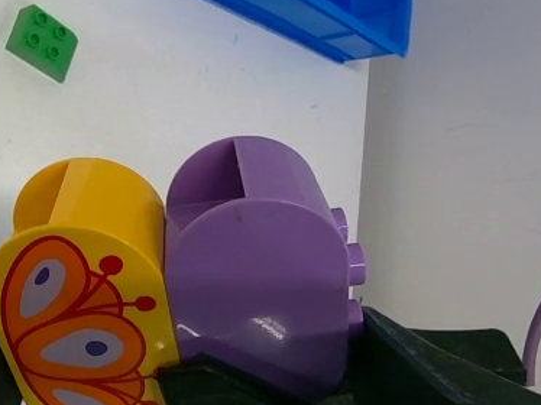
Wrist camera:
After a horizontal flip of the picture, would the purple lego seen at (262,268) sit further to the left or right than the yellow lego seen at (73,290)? left
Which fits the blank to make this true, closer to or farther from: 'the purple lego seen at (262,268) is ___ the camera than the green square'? closer to
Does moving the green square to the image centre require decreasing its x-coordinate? no
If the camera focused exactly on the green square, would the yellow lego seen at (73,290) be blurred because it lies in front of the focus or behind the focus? in front of the focus
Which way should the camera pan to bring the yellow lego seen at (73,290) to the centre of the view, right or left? left
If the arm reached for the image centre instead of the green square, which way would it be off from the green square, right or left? right
